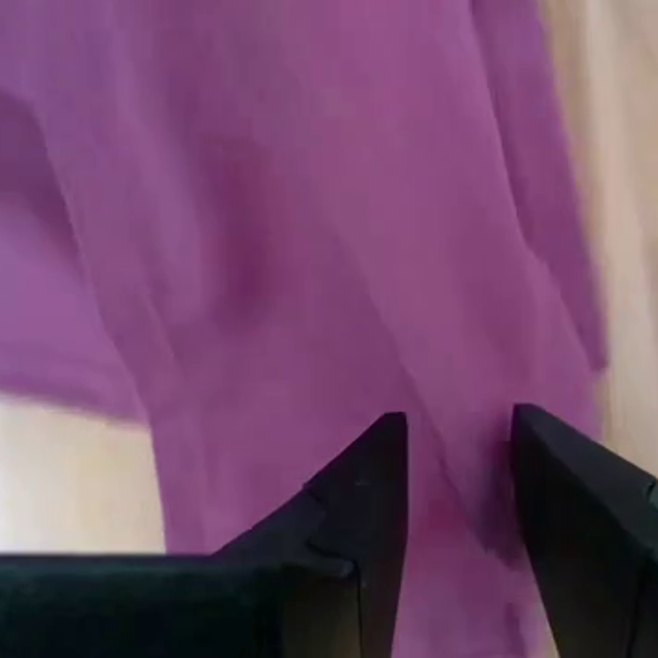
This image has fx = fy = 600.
claw alignment to the purple towel seen at (234, 219)	5.5 cm to the left, 3.1 cm up
end effector approach offset of the purple towel seen at (234, 219)	6.0 cm
